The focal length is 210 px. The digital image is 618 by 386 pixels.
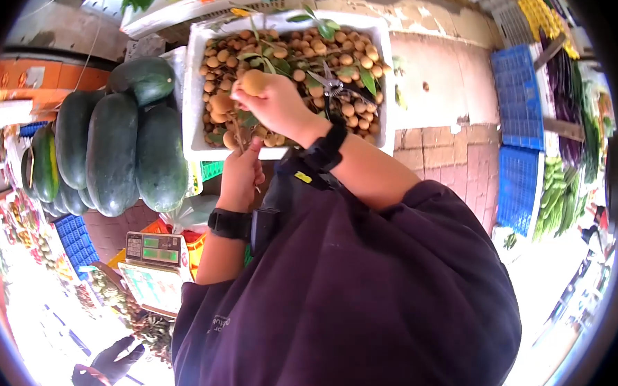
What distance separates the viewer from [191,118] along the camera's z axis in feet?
1.53

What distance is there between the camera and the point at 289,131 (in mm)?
222

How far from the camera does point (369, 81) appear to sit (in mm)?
407

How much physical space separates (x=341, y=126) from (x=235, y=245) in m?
0.20

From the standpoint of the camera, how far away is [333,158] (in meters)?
0.23

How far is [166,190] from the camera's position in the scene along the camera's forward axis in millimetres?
417

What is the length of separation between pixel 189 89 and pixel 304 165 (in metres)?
0.39

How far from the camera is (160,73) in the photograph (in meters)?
0.36

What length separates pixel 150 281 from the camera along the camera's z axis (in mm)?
515

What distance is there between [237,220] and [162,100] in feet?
1.46

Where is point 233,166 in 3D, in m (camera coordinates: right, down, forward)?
(-0.100, -0.036, 0.271)

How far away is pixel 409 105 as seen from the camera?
0.84 meters

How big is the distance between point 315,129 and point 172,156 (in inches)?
15.12

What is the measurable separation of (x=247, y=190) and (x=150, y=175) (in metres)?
0.30

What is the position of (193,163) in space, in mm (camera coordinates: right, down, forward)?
(-317, -80, 519)

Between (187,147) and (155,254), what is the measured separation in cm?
37.2

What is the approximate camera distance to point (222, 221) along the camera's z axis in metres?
0.26

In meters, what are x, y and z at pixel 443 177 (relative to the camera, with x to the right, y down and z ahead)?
(0.760, -0.077, 1.026)
